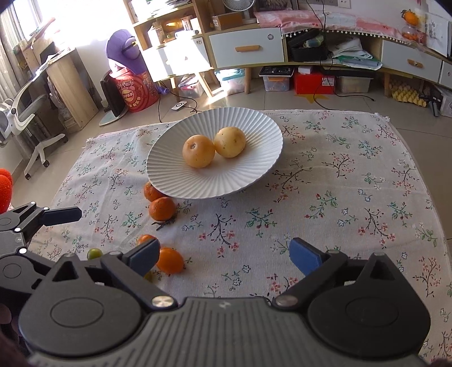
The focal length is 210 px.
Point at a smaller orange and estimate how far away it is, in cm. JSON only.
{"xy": [149, 195], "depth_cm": 30.5}
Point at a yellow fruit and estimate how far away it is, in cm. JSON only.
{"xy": [198, 150], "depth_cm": 30.1}
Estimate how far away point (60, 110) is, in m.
1.315
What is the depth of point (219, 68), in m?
0.988
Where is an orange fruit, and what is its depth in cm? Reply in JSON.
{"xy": [170, 263], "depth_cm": 22.4}
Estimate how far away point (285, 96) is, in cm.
103.1
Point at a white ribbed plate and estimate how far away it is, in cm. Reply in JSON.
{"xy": [170, 175], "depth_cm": 30.4}
